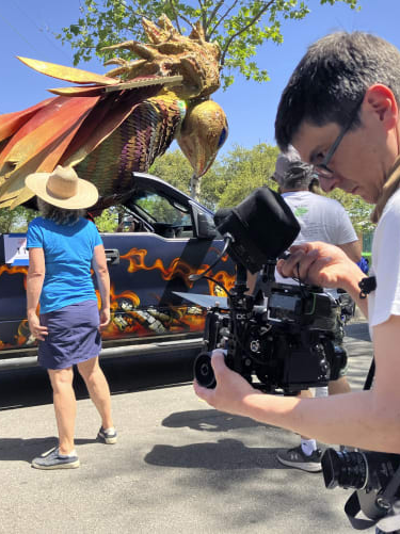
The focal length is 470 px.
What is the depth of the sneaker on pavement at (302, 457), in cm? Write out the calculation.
Edges: (277, 455), (320, 462)
True size ~ 26.5 cm
Size in pixels = sqrt((320 - 277)**2 + (462 - 455)**2) = 44 px
Depth = focal length * true size / size in pixels = 470 * 26.5 / 44 = 283.1 cm
